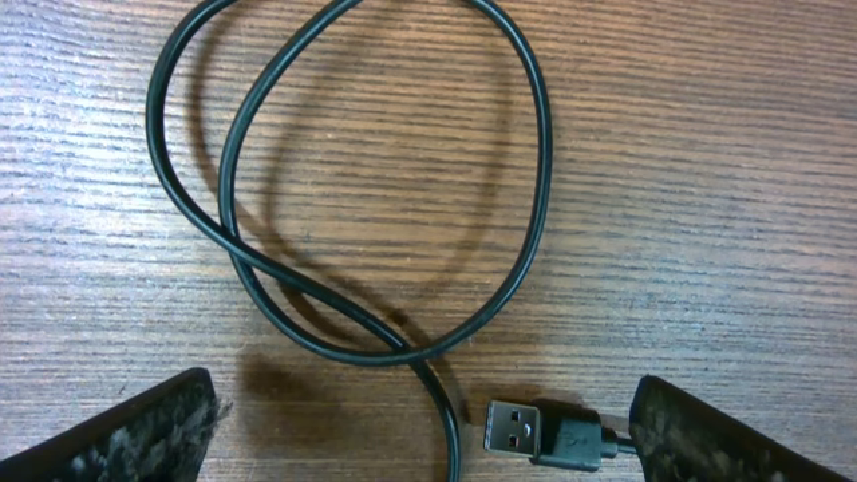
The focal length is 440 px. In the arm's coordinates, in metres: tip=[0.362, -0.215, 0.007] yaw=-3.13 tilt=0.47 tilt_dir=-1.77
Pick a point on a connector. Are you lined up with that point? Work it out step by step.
Connector: pixel (549, 430)
Spot straight below the gripper: (419, 375)
Error right in the picture ~ 0.033 m
Error up in the picture ~ -0.014 m
Picture right, in the arm's axes = (cos(yaw), sin(yaw)) = (cos(-3.13), sin(-3.13)) = (-1.000, -0.012)
Picture up, in the arm's axes = (-sin(yaw), cos(yaw)) = (0.012, -1.000)
Move = error right * picture right + error up * picture up = 0.033 * (-1.000, -0.012) + (-0.014) * (0.012, -1.000) = (-0.033, 0.014) m
Goal = tip + move = (0.362, -0.215) + (-0.033, 0.014) = (0.329, -0.201) m
Length of the move = sqrt((-0.033)**2 + 0.014**2) = 0.036 m
Lined up (within 0.02 m)? 0.036 >= 0.02, so no
